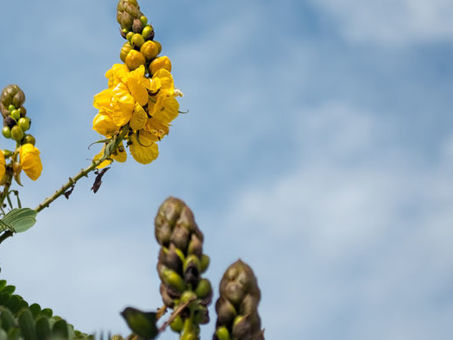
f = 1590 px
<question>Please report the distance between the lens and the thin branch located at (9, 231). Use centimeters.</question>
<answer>115.2</answer>
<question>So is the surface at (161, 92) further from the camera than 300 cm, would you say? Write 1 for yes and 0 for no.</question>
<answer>0</answer>
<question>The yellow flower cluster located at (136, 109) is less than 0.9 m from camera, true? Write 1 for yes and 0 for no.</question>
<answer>0</answer>
